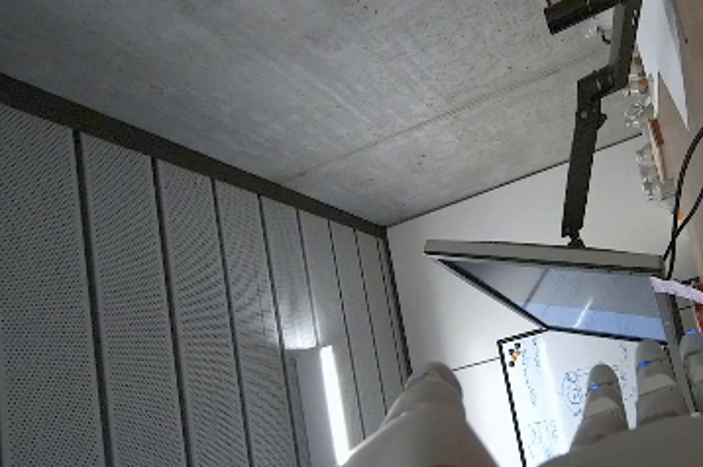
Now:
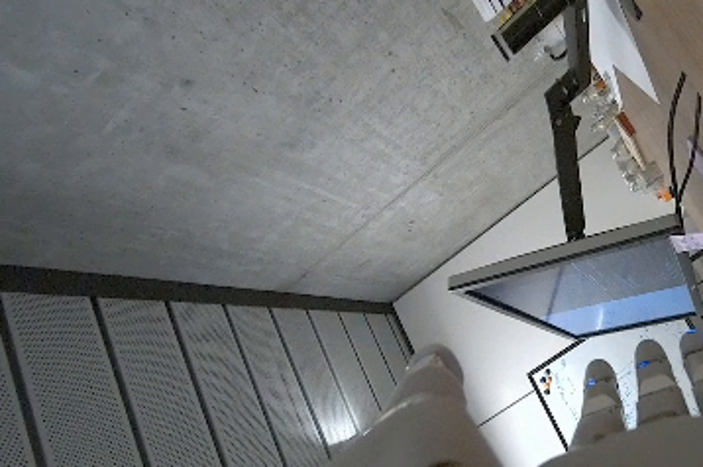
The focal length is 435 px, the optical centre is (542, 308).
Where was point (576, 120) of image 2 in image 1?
[602, 118]
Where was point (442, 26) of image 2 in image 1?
out of view
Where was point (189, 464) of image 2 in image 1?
[139, 327]
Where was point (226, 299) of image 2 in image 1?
[217, 173]
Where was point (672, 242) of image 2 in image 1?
[652, 282]
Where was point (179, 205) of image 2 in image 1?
[185, 64]
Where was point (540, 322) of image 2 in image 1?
[516, 307]
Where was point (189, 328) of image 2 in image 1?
[170, 190]
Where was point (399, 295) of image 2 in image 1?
[395, 222]
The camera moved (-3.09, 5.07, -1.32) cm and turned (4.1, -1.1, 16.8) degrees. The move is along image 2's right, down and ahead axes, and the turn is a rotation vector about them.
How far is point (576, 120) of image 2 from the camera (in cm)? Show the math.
Same point in image 1: (602, 118)
Lens distortion: small, but non-square pixels can throw off triangulation
Estimated depth ≈ 89.1 cm
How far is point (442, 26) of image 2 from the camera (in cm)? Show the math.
Same point in image 1: out of view, so can't triangulate
Estimated depth ≈ 124.8 cm
